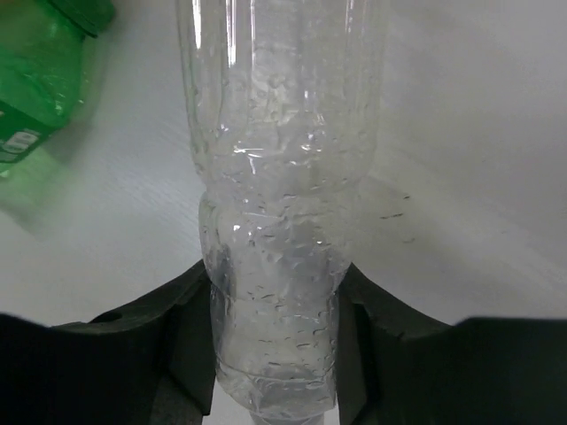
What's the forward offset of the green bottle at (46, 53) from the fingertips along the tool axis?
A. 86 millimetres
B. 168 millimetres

A

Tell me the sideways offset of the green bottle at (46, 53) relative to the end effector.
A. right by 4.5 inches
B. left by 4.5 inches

B

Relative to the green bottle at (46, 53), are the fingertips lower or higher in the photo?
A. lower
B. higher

A

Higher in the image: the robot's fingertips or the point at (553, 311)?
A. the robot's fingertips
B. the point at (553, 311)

A

